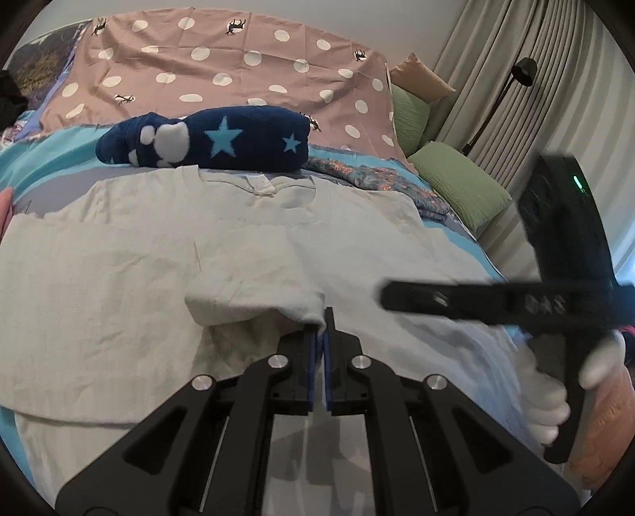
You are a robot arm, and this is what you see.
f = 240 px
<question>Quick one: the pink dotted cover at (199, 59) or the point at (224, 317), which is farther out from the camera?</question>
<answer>The more distant is the pink dotted cover at (199, 59).</answer>
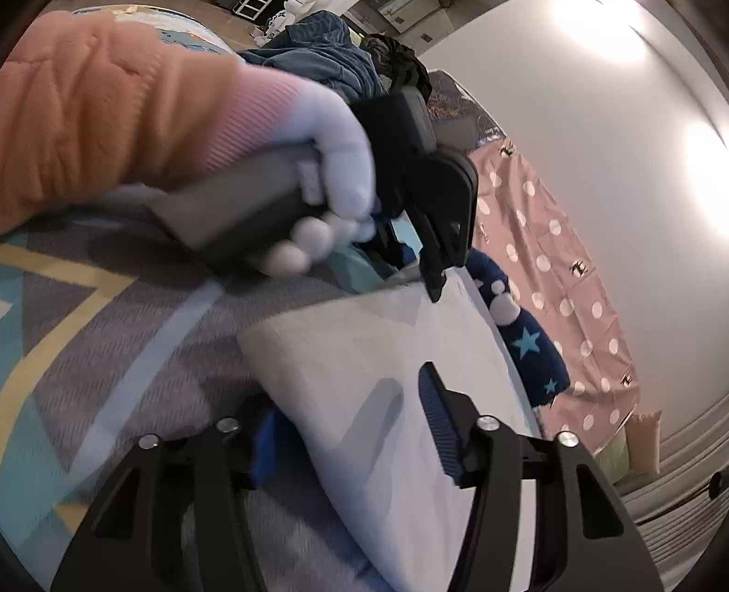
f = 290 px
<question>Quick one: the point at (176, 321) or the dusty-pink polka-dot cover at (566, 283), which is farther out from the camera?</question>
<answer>The more distant is the dusty-pink polka-dot cover at (566, 283).</answer>
